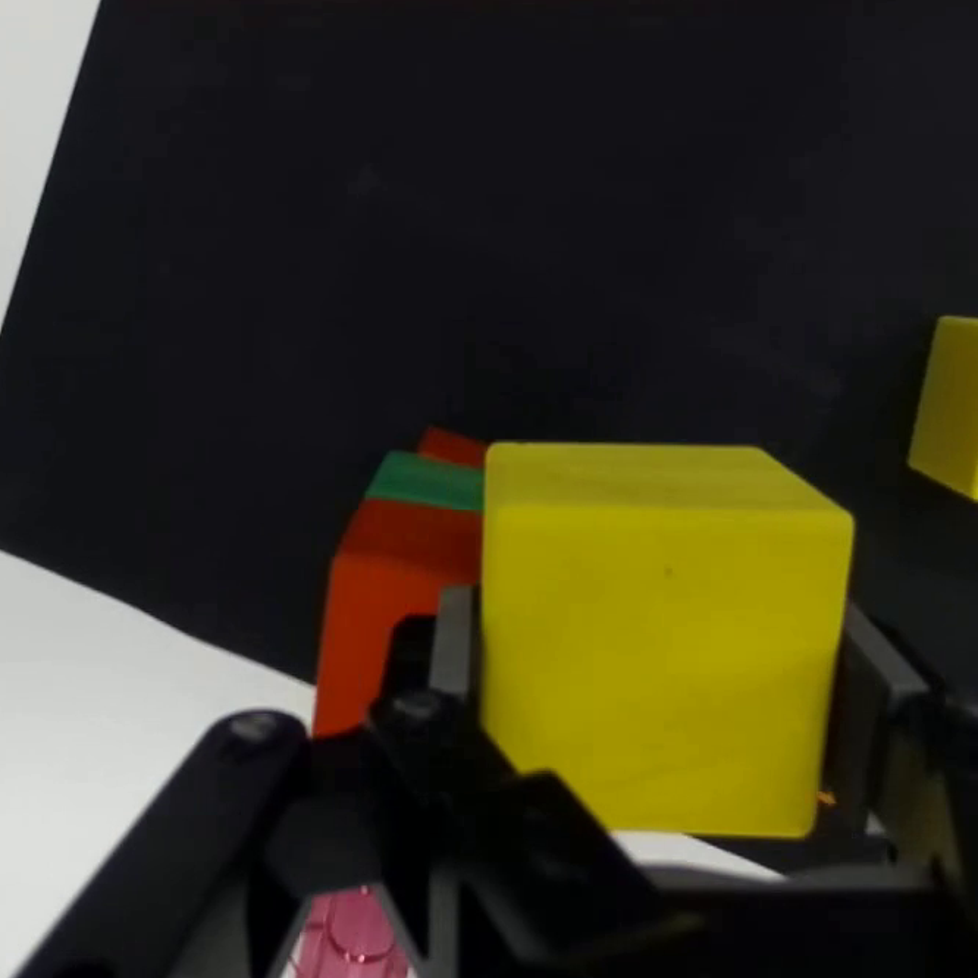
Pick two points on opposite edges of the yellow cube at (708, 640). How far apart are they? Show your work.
Real size ~ 5.2 cm
Opposite edges: (482, 634), (839, 644)
Size in pixels = sqrt((839 - 482)**2 + (644 - 634)**2) = 357 px
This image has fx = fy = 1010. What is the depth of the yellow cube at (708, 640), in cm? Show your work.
Depth = focal length * real size / size in pixels = 1010 * 5.2 / 357 = 14.7 cm
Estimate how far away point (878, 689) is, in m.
0.134
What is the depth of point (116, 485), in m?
0.357
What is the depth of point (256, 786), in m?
0.110
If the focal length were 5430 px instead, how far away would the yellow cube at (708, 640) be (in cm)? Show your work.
Depth = focal length * real size / size in pixels = 5430 * 5.2 / 357 = 79.1 cm
